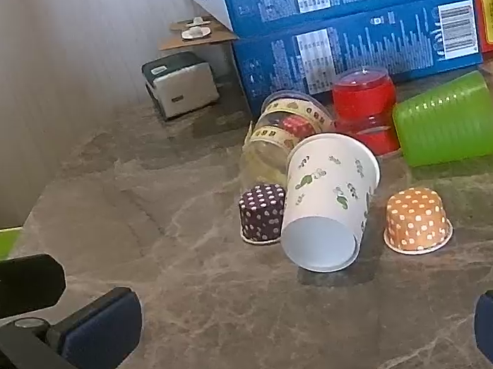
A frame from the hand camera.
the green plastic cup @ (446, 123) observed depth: 42 cm
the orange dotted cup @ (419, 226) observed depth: 35 cm
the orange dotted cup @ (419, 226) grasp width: 4 cm
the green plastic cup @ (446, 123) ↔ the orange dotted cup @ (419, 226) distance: 11 cm
